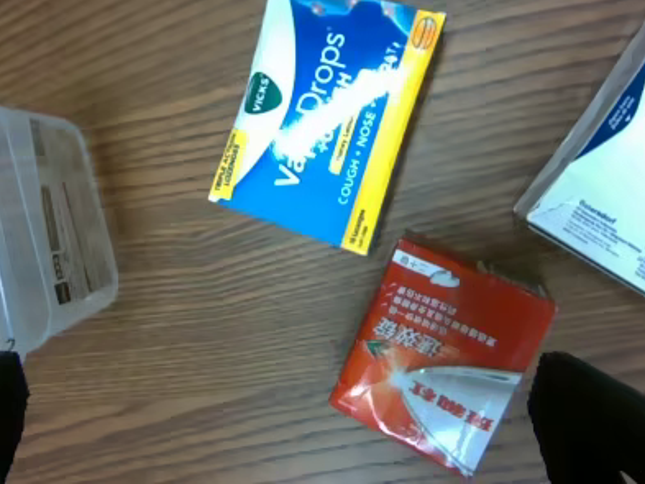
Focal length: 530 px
Q1. Suppose the image is cut in two down the middle and only the right piece is saved. Is the packet located at (457, 322) in the saved piece?
A1. yes

Q2. If the image were flipped top to bottom before planning, on which side, right or left, would the packet located at (457, 322) appear?
A2. right

